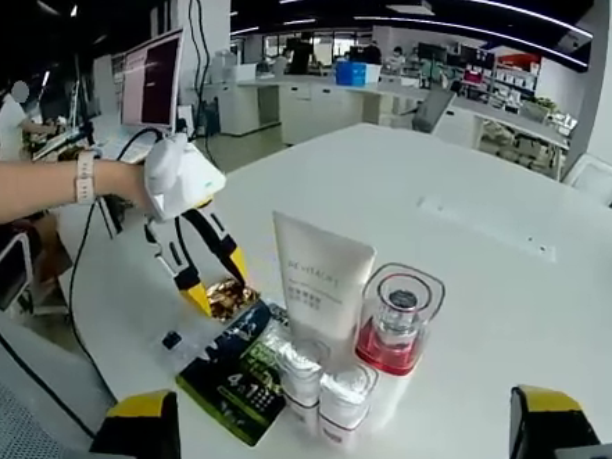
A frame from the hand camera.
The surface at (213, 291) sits 36.0 centimeters from the camera.
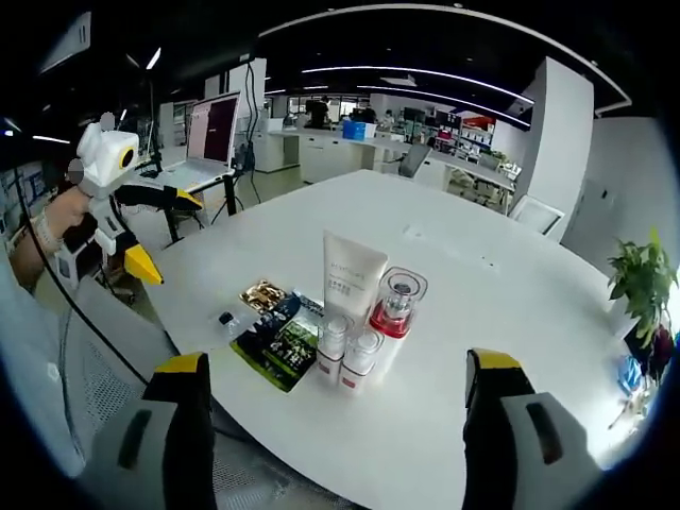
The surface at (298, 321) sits 32.8 centimeters from the camera.
